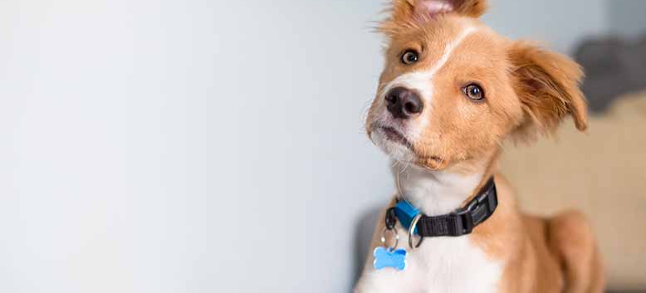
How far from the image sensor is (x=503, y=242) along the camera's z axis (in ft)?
6.81

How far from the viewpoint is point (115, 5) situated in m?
2.49

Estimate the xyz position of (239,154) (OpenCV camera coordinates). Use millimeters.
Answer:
(-259, 26, 2821)

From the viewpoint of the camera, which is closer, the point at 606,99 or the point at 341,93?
the point at 341,93

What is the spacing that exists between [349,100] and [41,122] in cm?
119

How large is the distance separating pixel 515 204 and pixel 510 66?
356 mm

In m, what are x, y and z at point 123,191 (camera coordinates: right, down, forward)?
(-0.55, 0.12, 2.52)

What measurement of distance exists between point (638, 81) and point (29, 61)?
8.79 ft

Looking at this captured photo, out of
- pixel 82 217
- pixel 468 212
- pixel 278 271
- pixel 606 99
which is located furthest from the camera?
pixel 606 99

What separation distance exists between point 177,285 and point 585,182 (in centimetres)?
169

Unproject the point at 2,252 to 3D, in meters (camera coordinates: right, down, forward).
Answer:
(-0.80, 0.27, 2.27)

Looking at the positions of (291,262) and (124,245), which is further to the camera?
(291,262)

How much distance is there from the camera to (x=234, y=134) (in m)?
2.80

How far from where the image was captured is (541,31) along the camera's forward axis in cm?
416

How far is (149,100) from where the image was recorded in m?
2.57

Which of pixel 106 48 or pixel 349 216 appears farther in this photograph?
pixel 349 216

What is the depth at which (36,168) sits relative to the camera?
2.34 m

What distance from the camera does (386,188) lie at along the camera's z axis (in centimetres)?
344

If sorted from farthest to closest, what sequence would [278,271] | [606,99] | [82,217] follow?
[606,99], [278,271], [82,217]

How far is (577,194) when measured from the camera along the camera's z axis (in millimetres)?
3470

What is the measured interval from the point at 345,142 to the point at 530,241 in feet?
3.32

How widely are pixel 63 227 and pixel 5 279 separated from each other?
20cm

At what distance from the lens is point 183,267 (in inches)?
106
